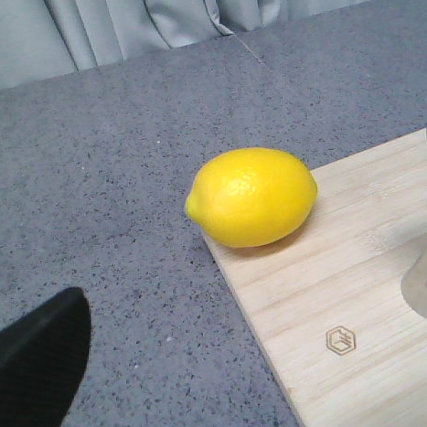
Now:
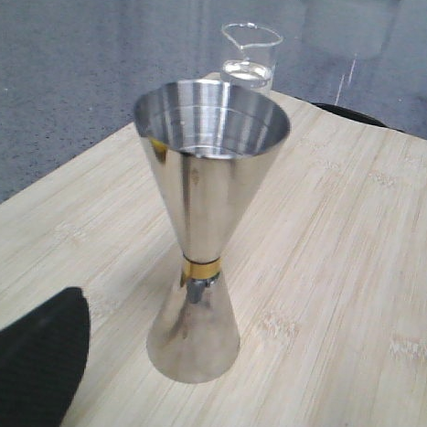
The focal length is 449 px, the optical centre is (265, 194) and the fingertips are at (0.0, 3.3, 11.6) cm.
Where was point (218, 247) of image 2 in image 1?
out of view
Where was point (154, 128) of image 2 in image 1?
out of view
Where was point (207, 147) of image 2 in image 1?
out of view
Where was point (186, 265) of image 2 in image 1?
out of view
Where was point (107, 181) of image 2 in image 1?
[416, 160]
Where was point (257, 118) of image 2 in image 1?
out of view
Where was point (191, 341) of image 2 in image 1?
out of view
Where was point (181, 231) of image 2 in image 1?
out of view
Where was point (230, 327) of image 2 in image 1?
out of view
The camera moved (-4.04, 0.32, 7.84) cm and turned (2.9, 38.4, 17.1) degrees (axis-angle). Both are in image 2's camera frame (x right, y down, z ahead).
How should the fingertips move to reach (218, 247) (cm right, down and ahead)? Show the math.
Same point in image 1: out of view, so can't triangulate
Depth ≈ 15.9 cm
Right of the camera = (x - centre x) · depth / focal length = (218 - 265) · 15.9 / 449 = -1.7 cm
Down from the camera = (y - centre y) · depth / focal length = (247 - 194) · 15.9 / 449 = 1.9 cm
From the fingertips = (right, down, depth) - fingertips = (-1.7, 1.9, 15.9) - (0.0, 3.3, 11.6) = (-1.7, -1.4, 4.3) cm
Between the fingers? no
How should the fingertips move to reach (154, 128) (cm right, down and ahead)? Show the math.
Same point in image 1: out of view, so can't triangulate
Depth ≈ 14.3 cm
Right of the camera = (x - centre x) · depth / focal length = (154 - 265) · 14.3 / 449 = -3.5 cm
Down from the camera = (y - centre y) · depth / focal length = (128 - 194) · 14.3 / 449 = -2.1 cm
From the fingertips = (right, down, depth) - fingertips = (-3.5, -2.1, 14.3) - (0.0, 3.3, 11.6) = (-3.5, -5.4, 2.7) cm
Between the fingers? no
